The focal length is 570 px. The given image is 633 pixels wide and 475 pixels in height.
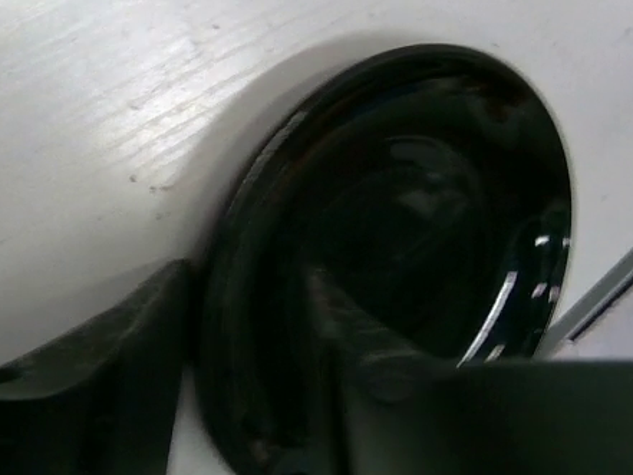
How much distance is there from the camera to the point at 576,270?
260 mm

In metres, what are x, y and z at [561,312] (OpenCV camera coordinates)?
(0.109, 0.033, 0.264)

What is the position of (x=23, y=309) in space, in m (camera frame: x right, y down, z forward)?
(-0.069, 0.017, 0.128)

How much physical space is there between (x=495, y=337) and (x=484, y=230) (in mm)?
44

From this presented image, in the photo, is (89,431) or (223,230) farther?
(223,230)

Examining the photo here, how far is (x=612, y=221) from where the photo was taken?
0.265 metres

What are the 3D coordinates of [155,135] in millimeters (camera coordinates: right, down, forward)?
(-39, -25, 134)

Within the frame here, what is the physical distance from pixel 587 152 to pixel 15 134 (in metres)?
0.216

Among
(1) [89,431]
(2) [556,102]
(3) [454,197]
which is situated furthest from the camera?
(2) [556,102]

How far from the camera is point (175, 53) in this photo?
5.16 inches

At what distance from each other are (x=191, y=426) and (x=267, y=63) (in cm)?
10.6

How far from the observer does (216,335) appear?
15.0 centimetres

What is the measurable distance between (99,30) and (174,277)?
0.058m

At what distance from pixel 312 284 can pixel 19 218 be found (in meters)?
0.068

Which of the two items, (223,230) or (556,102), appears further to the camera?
(556,102)

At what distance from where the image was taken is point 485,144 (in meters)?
0.184

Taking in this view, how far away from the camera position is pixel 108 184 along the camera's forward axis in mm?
131

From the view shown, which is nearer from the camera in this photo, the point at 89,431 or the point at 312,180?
the point at 89,431

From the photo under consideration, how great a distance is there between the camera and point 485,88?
0.175 meters

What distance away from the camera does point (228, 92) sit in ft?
0.465

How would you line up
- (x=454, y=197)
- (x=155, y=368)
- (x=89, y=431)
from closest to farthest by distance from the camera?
(x=89, y=431) < (x=155, y=368) < (x=454, y=197)

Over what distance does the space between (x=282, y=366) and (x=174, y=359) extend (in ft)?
0.147

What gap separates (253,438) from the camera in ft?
0.542
